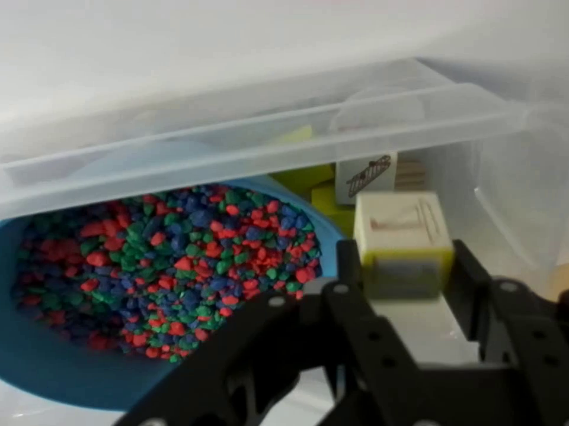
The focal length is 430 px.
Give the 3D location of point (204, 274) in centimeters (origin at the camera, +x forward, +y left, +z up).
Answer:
(21.6, 3.8, -3.0)

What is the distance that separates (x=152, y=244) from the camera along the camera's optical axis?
201 millimetres

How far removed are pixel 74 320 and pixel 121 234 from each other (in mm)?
78

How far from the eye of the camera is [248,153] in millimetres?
126

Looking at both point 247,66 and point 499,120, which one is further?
point 247,66

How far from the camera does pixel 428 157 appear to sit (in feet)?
0.85

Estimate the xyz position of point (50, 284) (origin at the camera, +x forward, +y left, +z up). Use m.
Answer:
(0.214, 0.108, -0.033)

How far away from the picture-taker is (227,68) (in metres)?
0.23

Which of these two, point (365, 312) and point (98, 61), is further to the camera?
point (98, 61)

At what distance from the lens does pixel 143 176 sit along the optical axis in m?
0.12

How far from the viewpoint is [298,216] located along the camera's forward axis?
0.22m

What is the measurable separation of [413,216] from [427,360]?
183mm

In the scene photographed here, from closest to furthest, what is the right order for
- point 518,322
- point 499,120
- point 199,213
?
point 518,322 → point 499,120 → point 199,213

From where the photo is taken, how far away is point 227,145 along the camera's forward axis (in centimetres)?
24.1

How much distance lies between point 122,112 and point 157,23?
0.05 metres

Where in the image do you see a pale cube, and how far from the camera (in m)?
(399, 221), 0.157 m

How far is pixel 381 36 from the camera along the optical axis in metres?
0.22

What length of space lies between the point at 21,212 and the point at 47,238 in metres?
0.08
